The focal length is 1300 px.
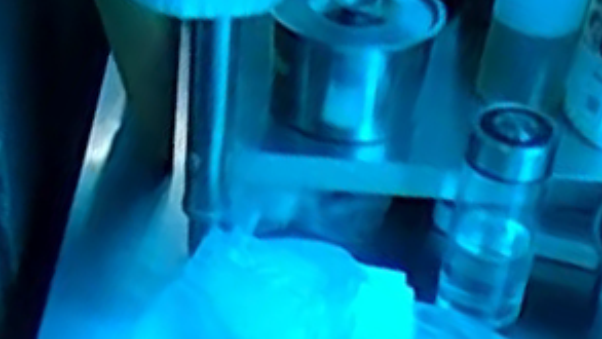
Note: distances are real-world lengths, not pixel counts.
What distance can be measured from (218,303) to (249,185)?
0.241 meters

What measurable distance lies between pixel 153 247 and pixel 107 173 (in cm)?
8.2

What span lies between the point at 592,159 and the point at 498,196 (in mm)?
80

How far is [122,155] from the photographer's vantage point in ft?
3.304

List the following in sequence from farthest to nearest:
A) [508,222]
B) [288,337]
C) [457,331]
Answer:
1. [508,222]
2. [457,331]
3. [288,337]

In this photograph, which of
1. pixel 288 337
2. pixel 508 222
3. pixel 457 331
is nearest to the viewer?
pixel 288 337

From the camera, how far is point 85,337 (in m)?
0.861

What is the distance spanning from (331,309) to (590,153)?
0.328 metres

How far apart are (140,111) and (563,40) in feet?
1.058

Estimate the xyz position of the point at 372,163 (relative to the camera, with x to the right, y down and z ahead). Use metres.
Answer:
(0.050, -0.004, 0.901)

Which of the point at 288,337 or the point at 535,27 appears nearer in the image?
the point at 288,337

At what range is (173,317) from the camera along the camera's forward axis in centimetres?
70.0

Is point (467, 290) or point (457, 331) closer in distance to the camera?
point (457, 331)

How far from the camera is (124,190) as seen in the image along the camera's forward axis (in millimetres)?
1022

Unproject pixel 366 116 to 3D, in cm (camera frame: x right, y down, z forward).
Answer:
(4.7, -3.8, 93.4)

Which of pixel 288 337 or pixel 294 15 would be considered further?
pixel 294 15

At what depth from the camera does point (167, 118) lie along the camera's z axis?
102.4 cm

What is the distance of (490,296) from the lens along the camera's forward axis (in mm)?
924

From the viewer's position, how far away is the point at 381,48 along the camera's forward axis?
86.1 centimetres

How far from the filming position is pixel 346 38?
2.831ft

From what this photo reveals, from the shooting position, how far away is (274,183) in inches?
36.23

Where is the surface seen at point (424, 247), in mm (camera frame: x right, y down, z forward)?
(94, 59, 982)

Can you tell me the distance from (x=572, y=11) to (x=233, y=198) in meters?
0.274
